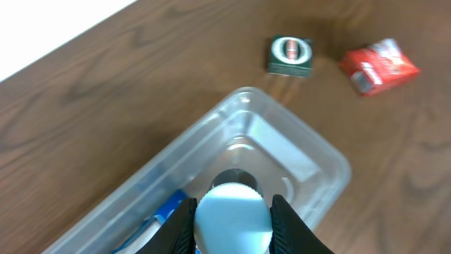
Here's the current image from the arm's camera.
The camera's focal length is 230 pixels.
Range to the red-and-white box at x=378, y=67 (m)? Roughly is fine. 0.33 meters.
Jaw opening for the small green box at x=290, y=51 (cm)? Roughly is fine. 6 centimeters.
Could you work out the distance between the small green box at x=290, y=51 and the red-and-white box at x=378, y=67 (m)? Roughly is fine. 0.13 meters.
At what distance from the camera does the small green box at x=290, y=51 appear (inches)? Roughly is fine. 14 inches.
